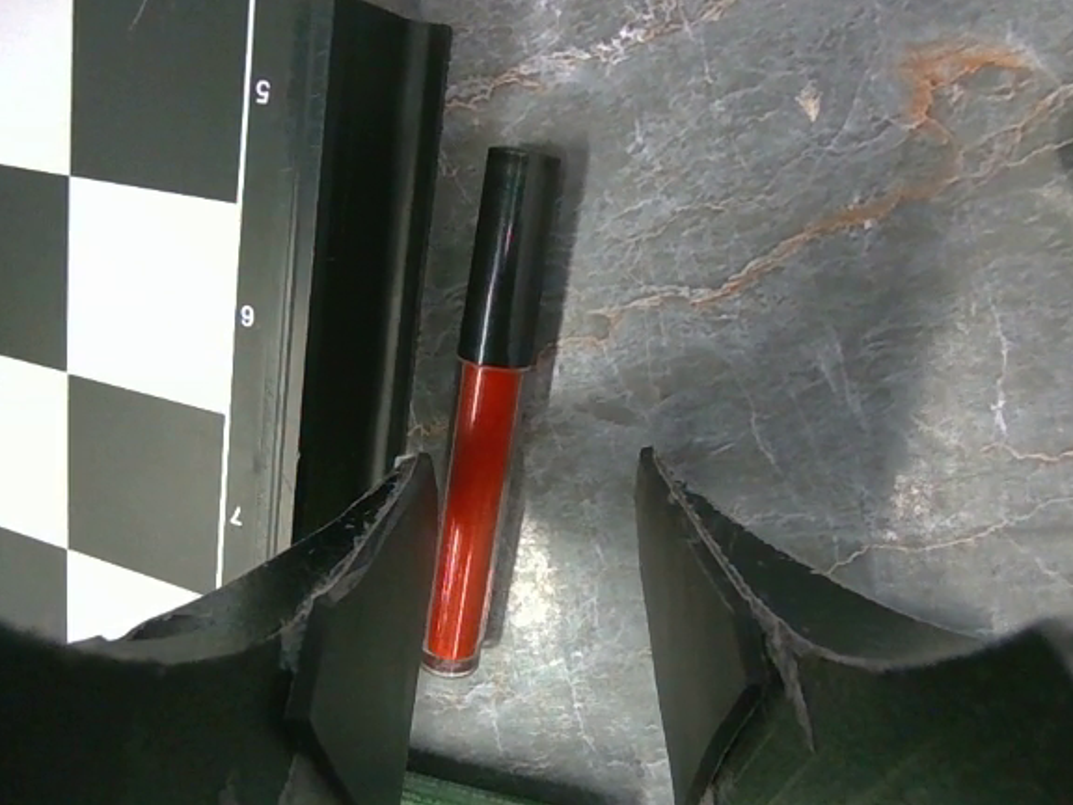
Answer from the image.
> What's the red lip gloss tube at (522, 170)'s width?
0.011 m.
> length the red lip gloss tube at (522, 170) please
0.103 m.
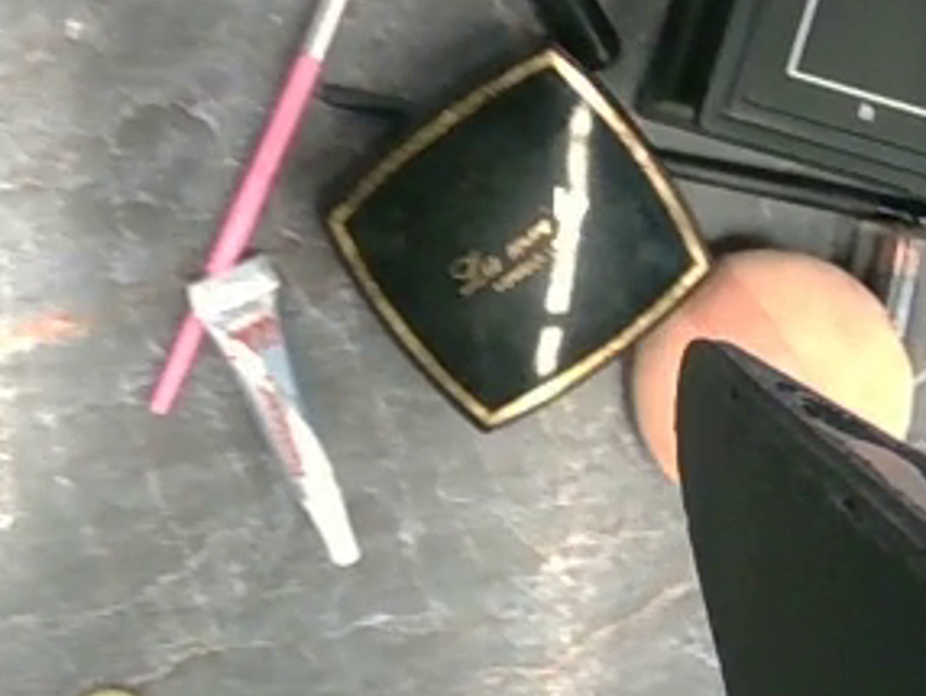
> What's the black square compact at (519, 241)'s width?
0.065 m.
